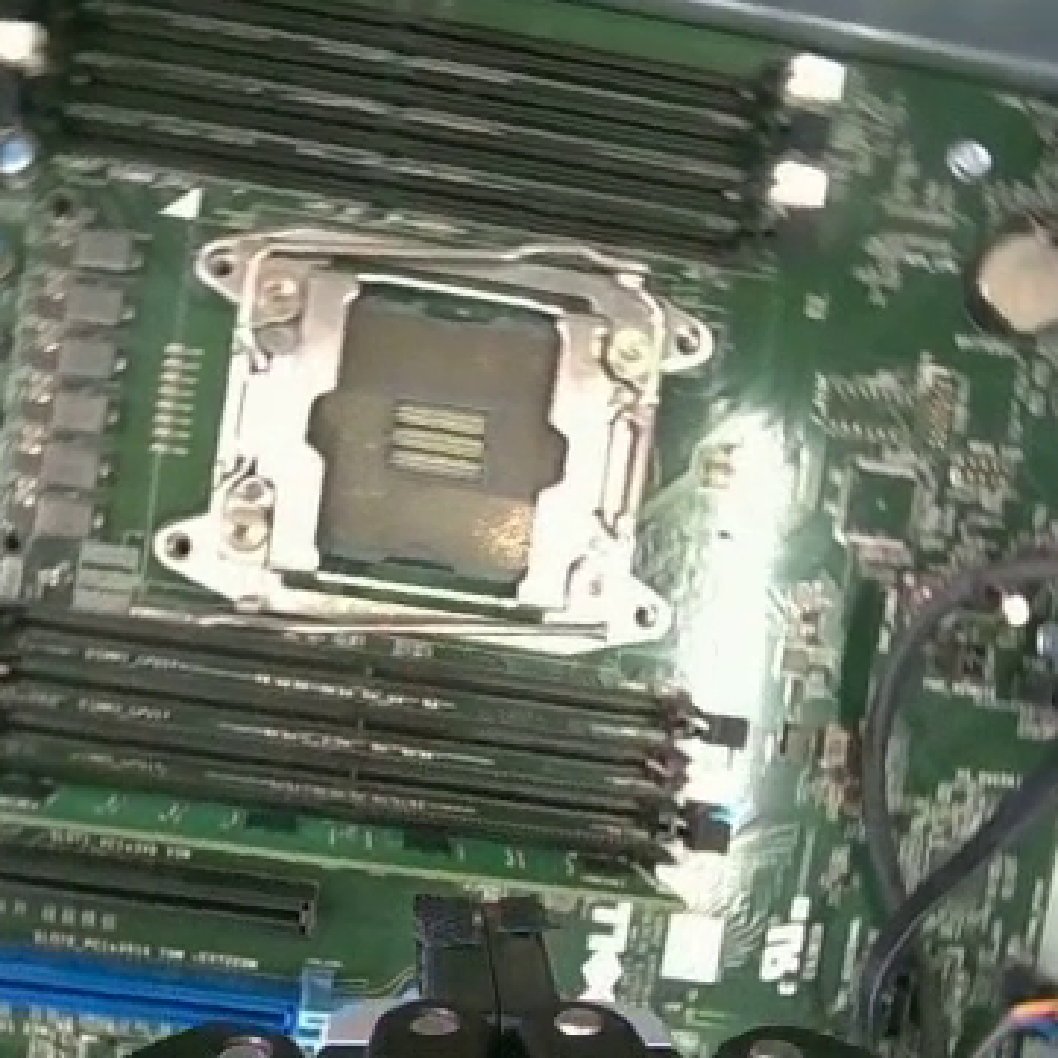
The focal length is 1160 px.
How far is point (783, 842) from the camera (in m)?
0.240
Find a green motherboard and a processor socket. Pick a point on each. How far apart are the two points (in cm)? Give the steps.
Green motherboard: pixel (341, 441), depth ~ 22.8 cm
Processor socket: pixel (441, 411), depth ~ 23.0 cm
Difference across the image ~ 2.1 cm
Depth difference = 23.0 - 22.8 = 0.2 cm
Straight-line distance = sqrt(difference across the image**2 + depth difference**2) = sqrt(2.1**2 + 0.2**2) = 2.1 cm
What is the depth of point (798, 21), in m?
0.228
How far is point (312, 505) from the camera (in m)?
0.224
